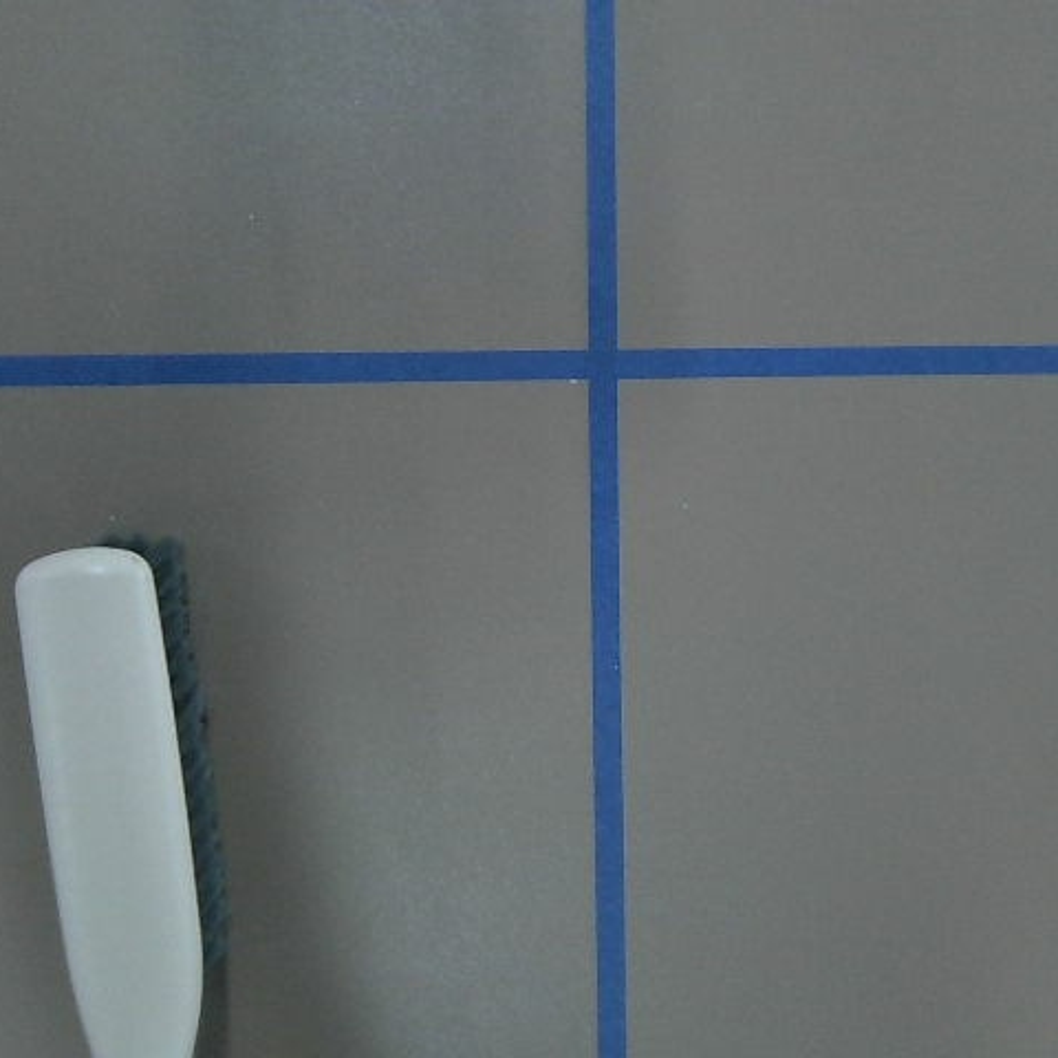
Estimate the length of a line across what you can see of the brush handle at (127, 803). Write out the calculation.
Real span: about 4.0 cm
Opposite edges: (44, 815), (184, 795)
Span in the image = sqrt((184 - 44)^2 + (815 - 795)^2) = 141 px
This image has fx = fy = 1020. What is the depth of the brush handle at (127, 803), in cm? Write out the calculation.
Distance from the camera = focal length * real span / span in the image = 1020 * 4.0 / 141 = 28.9 cm
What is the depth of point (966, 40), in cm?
35.1
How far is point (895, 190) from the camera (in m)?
0.351
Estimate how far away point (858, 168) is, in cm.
35.0
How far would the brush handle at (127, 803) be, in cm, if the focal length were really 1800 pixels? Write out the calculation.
Distance from the camera = focal length * real span / span in the image = 1800 * 4.0 / 141 = 51.1 cm
